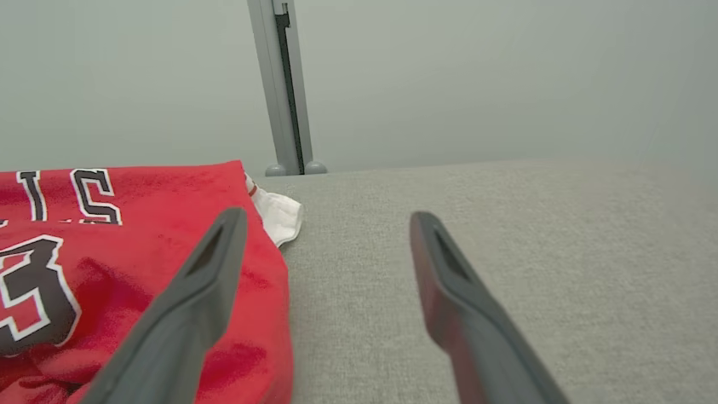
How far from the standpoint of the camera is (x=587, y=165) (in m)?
0.403

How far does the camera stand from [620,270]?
10.66 inches

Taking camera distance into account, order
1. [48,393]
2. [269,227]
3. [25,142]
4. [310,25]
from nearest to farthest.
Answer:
[48,393] < [269,227] < [310,25] < [25,142]

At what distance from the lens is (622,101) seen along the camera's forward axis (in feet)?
2.170

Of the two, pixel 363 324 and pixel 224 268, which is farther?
pixel 363 324

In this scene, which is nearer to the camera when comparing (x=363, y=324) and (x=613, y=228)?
(x=363, y=324)

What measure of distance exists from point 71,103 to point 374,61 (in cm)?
50.5

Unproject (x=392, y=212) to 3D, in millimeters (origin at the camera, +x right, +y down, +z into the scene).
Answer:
(27, 8, 344)

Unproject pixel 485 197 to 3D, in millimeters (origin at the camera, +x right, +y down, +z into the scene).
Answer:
(107, -4, 359)

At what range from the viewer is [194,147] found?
70.2 cm

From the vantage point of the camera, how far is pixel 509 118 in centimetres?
67.7

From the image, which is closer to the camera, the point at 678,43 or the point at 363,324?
the point at 363,324

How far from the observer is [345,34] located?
0.612 meters

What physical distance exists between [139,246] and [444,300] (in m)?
0.186

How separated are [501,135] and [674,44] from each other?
26.9 centimetres

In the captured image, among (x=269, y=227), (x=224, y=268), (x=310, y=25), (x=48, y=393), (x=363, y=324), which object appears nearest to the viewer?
(x=224, y=268)

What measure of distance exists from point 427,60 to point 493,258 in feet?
1.403

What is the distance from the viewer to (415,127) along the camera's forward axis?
0.685m

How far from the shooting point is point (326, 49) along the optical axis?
0.623 m

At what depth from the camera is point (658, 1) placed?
58.9cm

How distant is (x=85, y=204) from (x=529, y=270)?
0.927 ft

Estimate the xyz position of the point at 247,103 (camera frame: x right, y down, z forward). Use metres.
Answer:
(-0.181, -0.160, 0.665)

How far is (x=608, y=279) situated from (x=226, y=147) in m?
0.597
